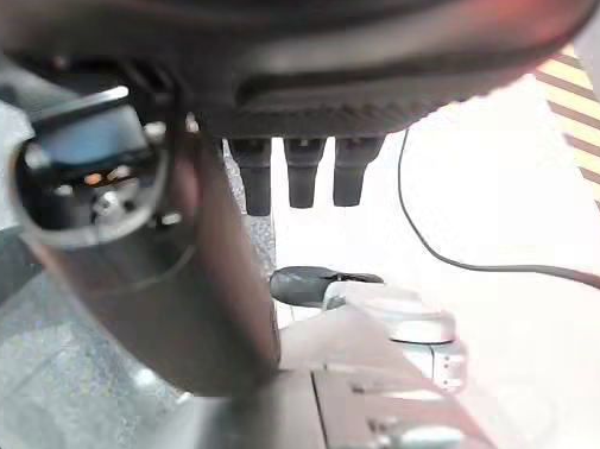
Which one's nearer, the spot at pixel (319, 115) or the spot at pixel (434, 415)? Format: JSON
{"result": "spot at pixel (319, 115)"}
Please report the distance between the lens and the spot at pixel (103, 124). (in mm) A rough figure will do. Format: JSON
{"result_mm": 53}
I'd like the distance from the camera to the spot at pixel (425, 386). (in mm) A rough figure will do. Format: JSON
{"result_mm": 117}
what is distance of the spot at pixel (209, 436) to the camera
(in mm) A rough figure will do. Format: JSON
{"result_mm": 98}
the spot at pixel (199, 194) vs the spot at pixel (430, 130), which is further away
Format: JSON
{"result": "spot at pixel (430, 130)"}
